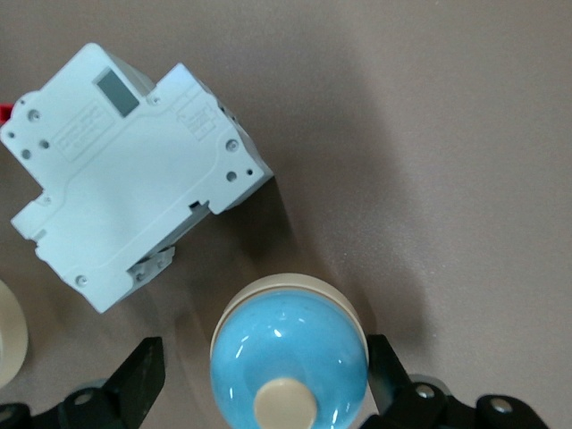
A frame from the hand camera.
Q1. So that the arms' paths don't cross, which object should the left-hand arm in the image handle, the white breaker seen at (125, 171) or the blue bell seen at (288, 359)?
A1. the white breaker

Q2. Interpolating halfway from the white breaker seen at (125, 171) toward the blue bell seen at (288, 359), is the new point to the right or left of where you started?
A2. right

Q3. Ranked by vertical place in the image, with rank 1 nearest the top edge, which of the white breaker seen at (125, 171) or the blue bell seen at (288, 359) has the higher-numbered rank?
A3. the blue bell

